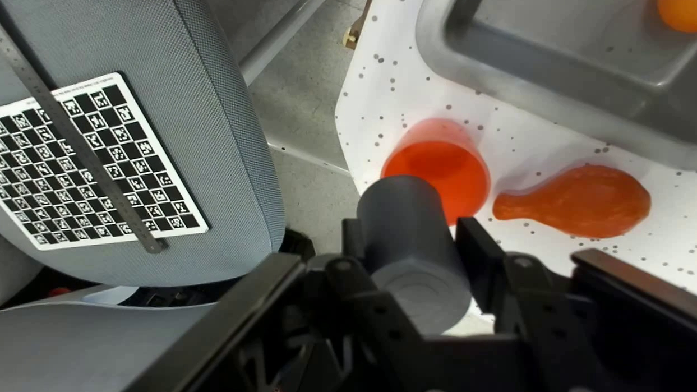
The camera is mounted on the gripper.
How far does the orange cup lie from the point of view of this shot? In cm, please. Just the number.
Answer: 21.5
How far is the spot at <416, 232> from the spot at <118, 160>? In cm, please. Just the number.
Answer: 40.4
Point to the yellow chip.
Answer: Not in frame.
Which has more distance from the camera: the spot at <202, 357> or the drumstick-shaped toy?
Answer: drumstick-shaped toy
